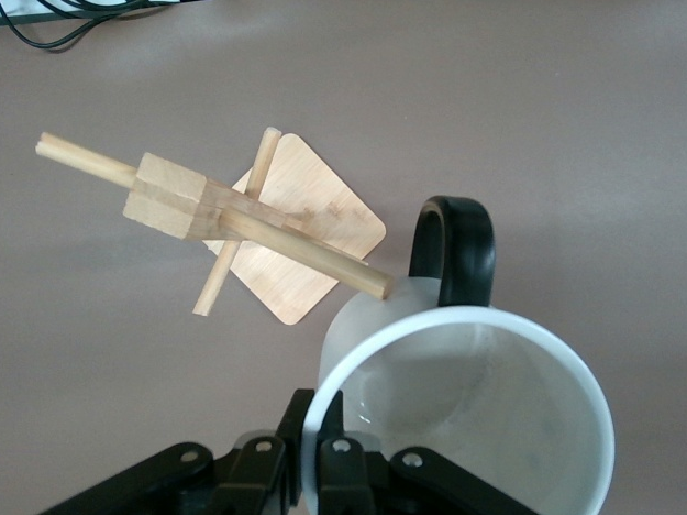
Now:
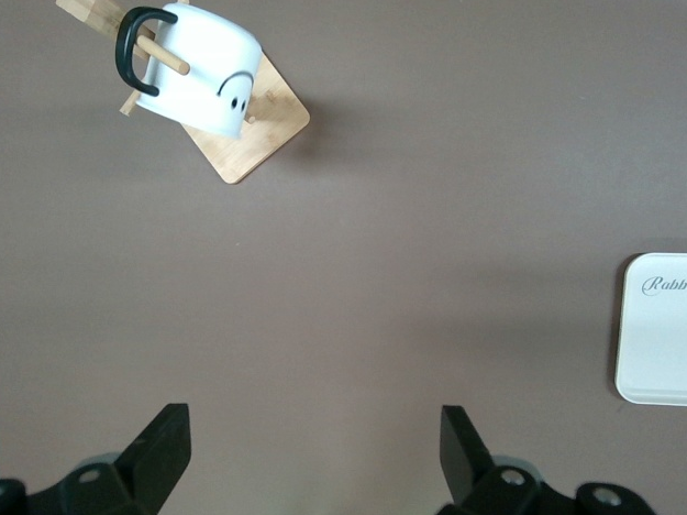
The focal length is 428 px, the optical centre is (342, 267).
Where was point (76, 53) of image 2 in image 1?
[66, 181]
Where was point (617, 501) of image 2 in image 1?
on the gripper
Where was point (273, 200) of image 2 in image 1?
hidden
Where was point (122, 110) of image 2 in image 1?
[198, 310]
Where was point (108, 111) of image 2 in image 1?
[115, 250]
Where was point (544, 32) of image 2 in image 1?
[658, 99]
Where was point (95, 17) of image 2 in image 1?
[201, 223]
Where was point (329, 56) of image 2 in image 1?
[401, 152]
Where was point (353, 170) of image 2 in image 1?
hidden
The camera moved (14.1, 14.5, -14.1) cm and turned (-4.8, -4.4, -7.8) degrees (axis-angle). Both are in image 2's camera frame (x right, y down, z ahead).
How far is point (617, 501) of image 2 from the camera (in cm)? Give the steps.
In image 1: it moves with the camera, so can't triangulate
Depth ≈ 9.5 cm
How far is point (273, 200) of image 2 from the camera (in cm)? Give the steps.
In image 1: hidden, so can't triangulate
Depth ≈ 64.0 cm
